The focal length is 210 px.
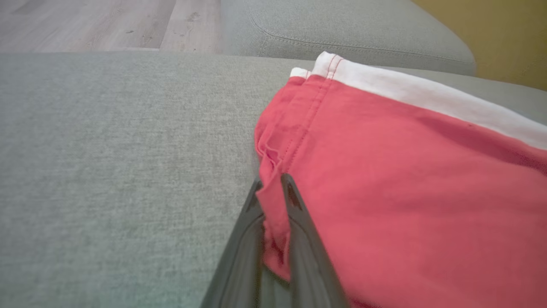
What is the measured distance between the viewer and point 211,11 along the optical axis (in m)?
1.161

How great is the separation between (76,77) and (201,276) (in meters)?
0.144

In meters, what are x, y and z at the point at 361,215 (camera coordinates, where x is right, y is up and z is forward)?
(0.039, -0.023, 0.093)

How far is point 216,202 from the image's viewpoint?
3.44 inches

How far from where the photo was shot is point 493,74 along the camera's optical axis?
47.4cm

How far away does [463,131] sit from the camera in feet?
0.416

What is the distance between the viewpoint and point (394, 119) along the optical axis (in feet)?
0.453

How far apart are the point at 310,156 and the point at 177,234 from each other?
72 mm

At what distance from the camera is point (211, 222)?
0.082m

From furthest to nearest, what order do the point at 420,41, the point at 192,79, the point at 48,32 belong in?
the point at 48,32 → the point at 420,41 → the point at 192,79

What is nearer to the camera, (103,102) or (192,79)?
(103,102)

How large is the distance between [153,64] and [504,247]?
223mm

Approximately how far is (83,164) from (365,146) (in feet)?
0.459

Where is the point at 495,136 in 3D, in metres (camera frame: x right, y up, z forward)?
(0.134, 0.017, 0.120)

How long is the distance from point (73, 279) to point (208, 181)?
0.055 meters

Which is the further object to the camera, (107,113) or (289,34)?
(289,34)

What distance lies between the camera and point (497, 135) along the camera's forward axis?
0.120m

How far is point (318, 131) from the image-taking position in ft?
0.407

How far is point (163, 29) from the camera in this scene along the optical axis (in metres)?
0.944

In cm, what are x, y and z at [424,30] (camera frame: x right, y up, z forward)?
(29.9, 26.6, 40.0)

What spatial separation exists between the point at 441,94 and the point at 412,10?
1.637 feet

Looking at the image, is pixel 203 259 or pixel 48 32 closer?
pixel 203 259

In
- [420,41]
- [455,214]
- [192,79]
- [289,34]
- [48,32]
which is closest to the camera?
[455,214]
